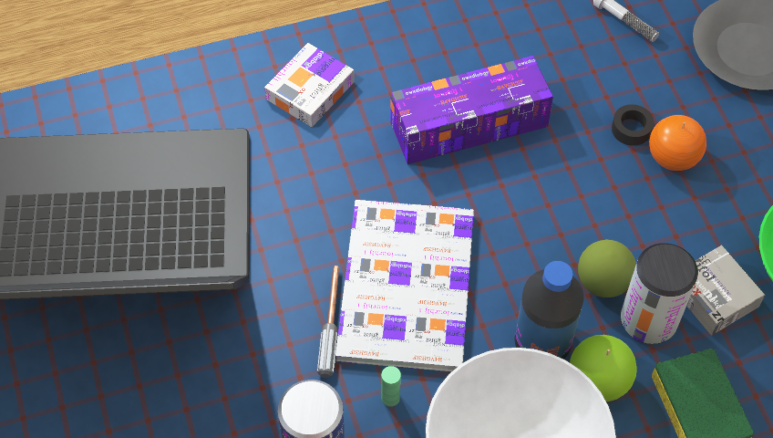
The bolt near (627, 18) and the box near (722, 291): which one is nearer to the camera?
the box
The ball near (606, 268) and point (340, 42): which one is nearer to the camera?
the ball near (606, 268)
Point (156, 126) and the bottle near (550, 310): which one is nearer to the camera?
the bottle near (550, 310)
Point (551, 308) and point (431, 141): which one is nearer to the camera?
point (551, 308)
what is distance of point (400, 108) to the camera
Measure in m. No need to be exact.
1.6 meters
For this image, determine the depth of point (714, 361). Measure in m. No need to be exact.
1.5 meters
Distance between the ball near (606, 268) and the bolt near (627, 18) please
Measure in m. No need to be exact.
0.4 meters
